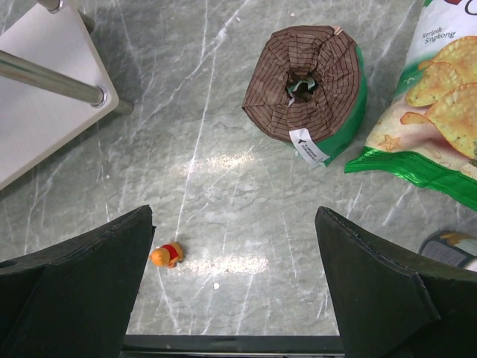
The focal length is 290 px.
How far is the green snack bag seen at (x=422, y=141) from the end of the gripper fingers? 23.0 cm
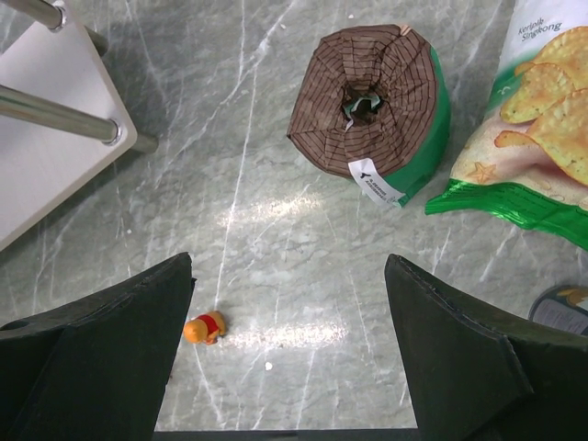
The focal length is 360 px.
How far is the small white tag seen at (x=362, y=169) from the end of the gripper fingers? 14.0 cm
